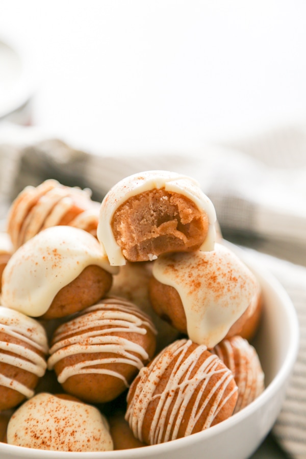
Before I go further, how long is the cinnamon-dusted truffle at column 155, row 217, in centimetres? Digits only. 3.5
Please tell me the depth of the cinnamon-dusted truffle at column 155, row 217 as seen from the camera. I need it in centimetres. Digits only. 22.9
